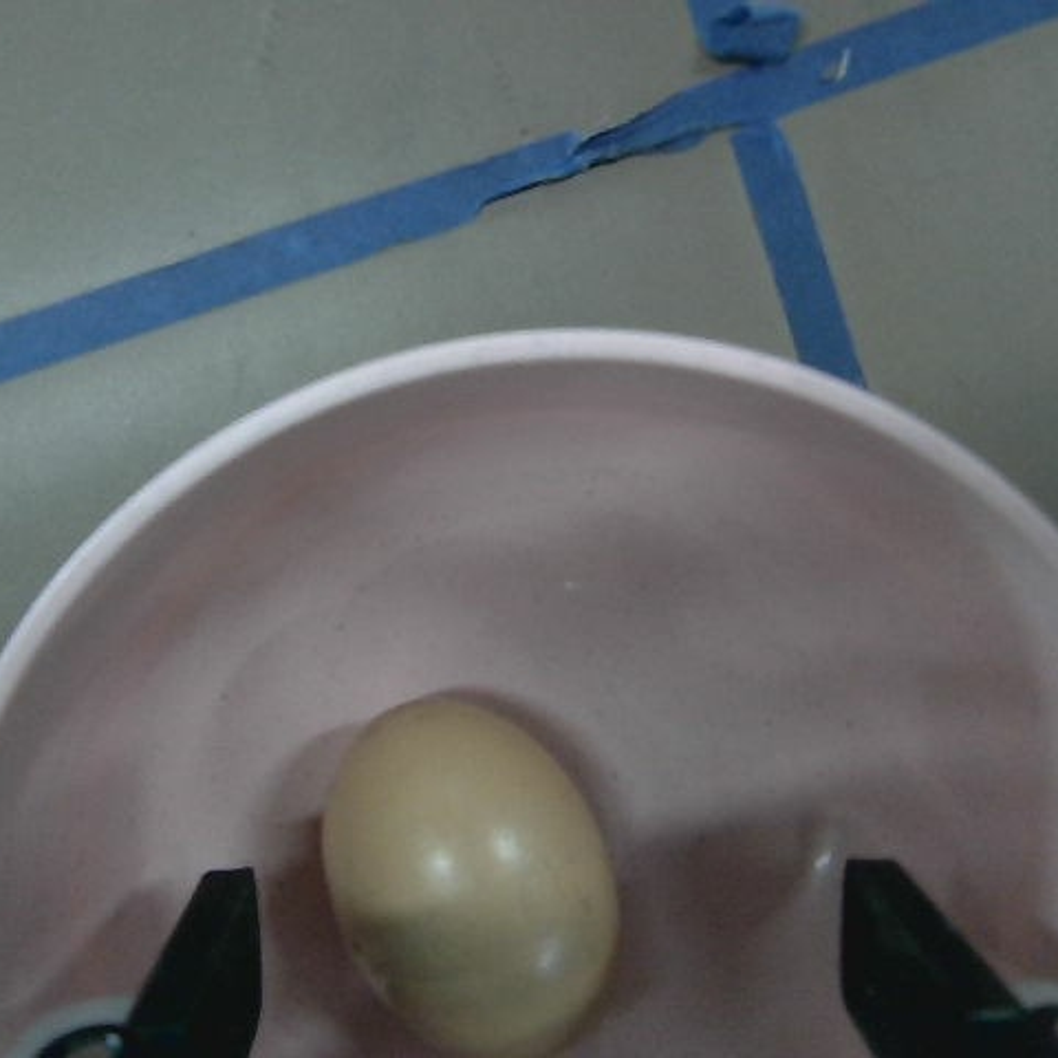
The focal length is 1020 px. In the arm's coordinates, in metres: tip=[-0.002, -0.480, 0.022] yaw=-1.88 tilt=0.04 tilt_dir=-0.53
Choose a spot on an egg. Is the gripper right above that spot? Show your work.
Egg: pixel (470, 882)
Where the gripper would land: (543, 898)
Offset right in the image ~ -0.012 m
Offset up in the image ~ 0.010 m
Image right, in the arm's axes = (cos(yaw), sin(yaw)) = (cos(-1.88), sin(-1.88)) = (-0.304, -0.953)
Image up, in the arm's axes = (-sin(yaw), cos(yaw)) = (0.953, -0.304)
Move = offset right * image right + offset up * image up = -0.012 * (-0.304, -0.953) + 0.010 * (0.953, -0.304) = (0.013, 0.008) m
New position = tip + move = (-0.002, -0.480) + (0.013, 0.008) = (0.011, -0.472) m
Length of the move = sqrt(0.013**2 + 0.008**2) = 0.015 m
Lined up (within 0.02 m)? 0.015 < 0.02, so yes
